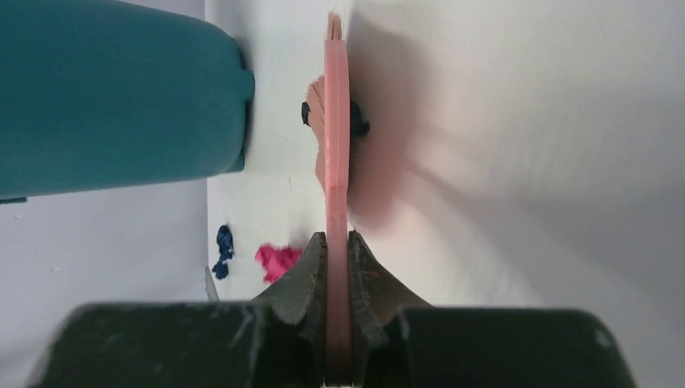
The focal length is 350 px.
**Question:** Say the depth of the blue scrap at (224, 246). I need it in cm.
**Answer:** 59.1

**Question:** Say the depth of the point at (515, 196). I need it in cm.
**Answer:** 13.0

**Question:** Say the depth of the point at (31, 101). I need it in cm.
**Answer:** 30.2

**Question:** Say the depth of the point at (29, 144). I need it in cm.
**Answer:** 31.4

